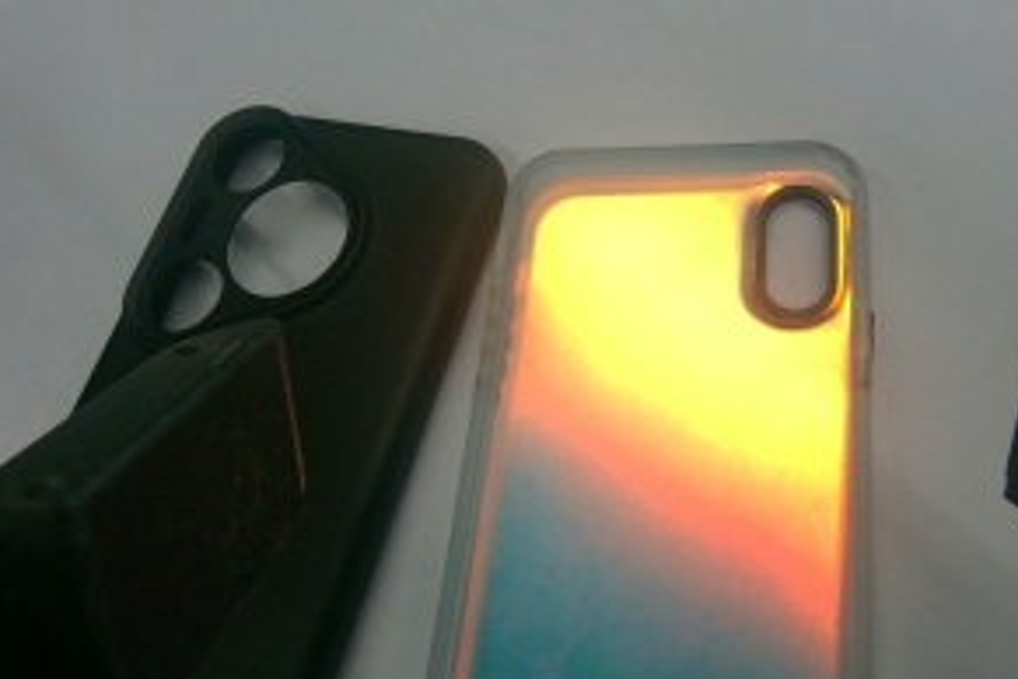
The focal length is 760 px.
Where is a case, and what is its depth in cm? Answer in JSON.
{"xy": [666, 509], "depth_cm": 14.3}
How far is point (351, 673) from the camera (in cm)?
14.1
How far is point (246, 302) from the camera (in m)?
0.162
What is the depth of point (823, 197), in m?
0.160
